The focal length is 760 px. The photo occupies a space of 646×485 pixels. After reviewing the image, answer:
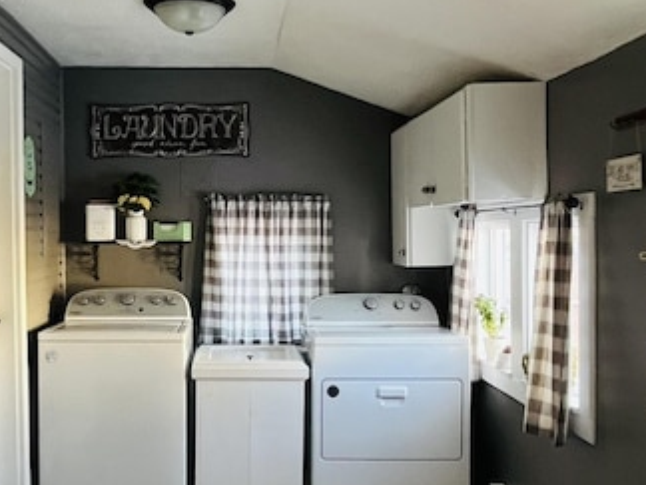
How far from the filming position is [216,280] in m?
4.01

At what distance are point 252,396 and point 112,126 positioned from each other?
1653 millimetres

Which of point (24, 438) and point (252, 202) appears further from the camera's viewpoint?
point (252, 202)

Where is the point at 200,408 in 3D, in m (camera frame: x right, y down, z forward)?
(-0.57, 0.77, 3.47)

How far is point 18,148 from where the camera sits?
3162 mm

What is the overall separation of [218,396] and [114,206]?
113 cm

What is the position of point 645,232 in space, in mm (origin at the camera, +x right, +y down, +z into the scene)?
(931, -27, 2333)

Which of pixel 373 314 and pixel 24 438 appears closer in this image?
pixel 24 438

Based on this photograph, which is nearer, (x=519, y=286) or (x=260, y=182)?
(x=519, y=286)

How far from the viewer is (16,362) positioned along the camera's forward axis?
324 centimetres

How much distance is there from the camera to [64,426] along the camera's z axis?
3.38 metres

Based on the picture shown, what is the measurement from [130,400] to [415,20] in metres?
2.03

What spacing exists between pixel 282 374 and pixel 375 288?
930 mm

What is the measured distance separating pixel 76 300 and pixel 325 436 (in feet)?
4.67

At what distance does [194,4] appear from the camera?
9.02ft

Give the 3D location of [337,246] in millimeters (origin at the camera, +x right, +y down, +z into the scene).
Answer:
(73, 24, 4195)

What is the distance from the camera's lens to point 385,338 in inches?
141

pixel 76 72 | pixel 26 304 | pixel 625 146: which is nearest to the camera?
pixel 625 146

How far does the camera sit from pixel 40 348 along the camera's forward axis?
3.35m

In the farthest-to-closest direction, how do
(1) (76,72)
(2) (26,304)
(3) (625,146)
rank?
(1) (76,72), (2) (26,304), (3) (625,146)

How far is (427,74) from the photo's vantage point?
3.42 m

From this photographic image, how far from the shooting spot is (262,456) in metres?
3.49

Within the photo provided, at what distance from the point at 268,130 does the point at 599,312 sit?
213 centimetres
